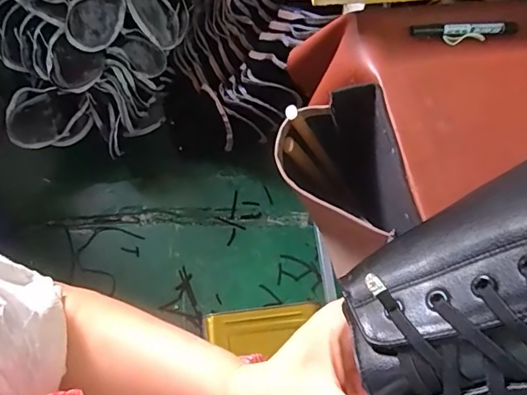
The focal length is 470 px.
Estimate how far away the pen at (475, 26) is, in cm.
62.0
